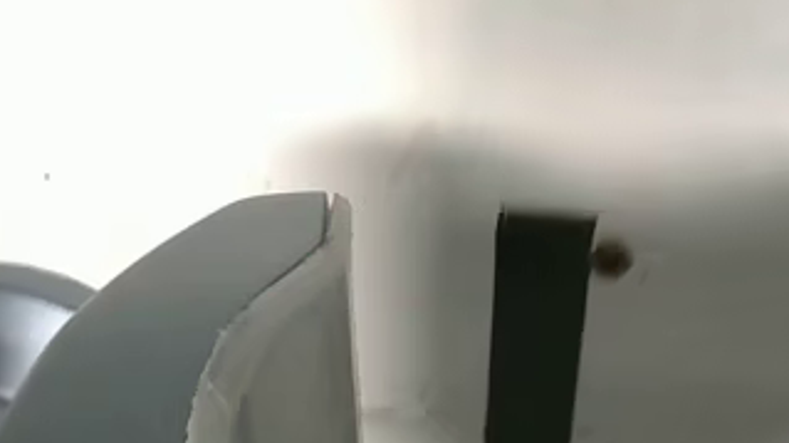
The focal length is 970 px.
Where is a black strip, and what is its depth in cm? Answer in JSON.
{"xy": [540, 392], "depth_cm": 22.1}
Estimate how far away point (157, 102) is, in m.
0.204
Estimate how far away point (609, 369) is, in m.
0.215
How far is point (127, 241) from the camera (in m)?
0.222
